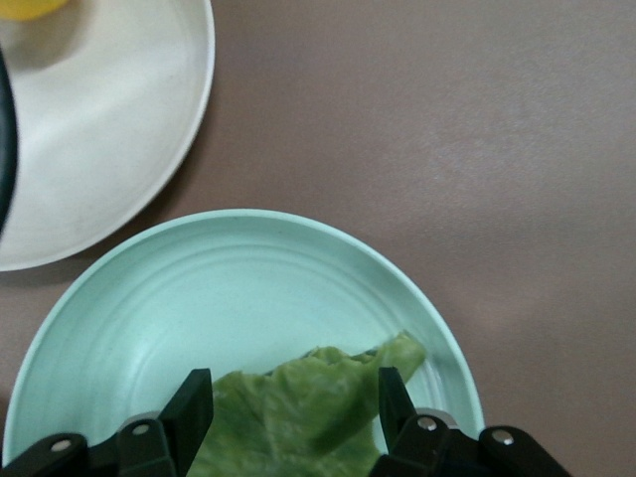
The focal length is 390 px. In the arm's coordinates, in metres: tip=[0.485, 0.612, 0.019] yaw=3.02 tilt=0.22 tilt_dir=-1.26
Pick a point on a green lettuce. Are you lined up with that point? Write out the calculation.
Green lettuce: pixel (296, 419)
Spot straight below the gripper: (295, 380)
Offset right in the picture ≈ 0.002 m
Offset up in the picture ≈ -0.013 m
Picture right, in the arm's axes = (cos(yaw), sin(yaw)) = (cos(3.02), sin(3.02)) = (-0.993, 0.121)
Picture up, in the arm's axes = (-sin(yaw), cos(yaw)) = (-0.121, -0.993)
Move = offset right × picture right + offset up × picture up = 0.002 × (-0.993, 0.121) + (-0.013) × (-0.121, -0.993) = (0.000, 0.013) m
Target = tip + move = (0.485, 0.612) + (0.000, 0.013) = (0.485, 0.625) m
Distance to move = √(0.000² + 0.013²) = 0.013 m
Lined up (within 0.02 m)? 0.013 < 0.02, so yes
